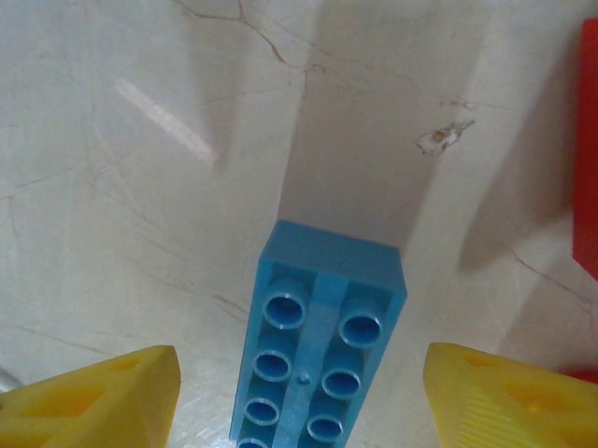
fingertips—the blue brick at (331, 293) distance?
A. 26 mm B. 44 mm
A.

